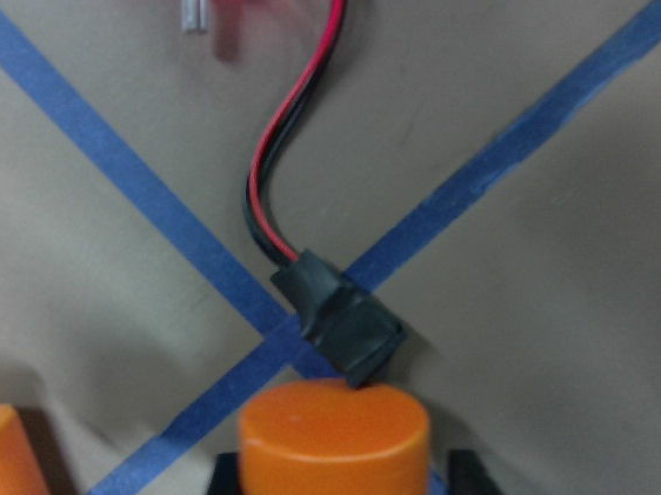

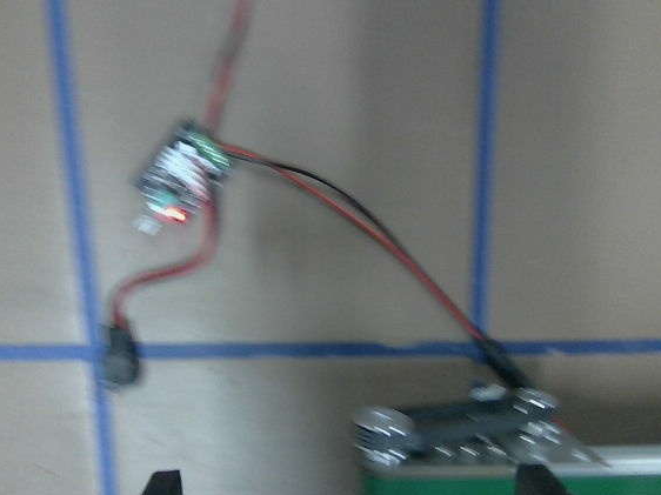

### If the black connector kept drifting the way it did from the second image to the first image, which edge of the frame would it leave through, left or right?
right

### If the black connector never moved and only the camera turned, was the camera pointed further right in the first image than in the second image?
no

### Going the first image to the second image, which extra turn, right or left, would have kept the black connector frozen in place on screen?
left

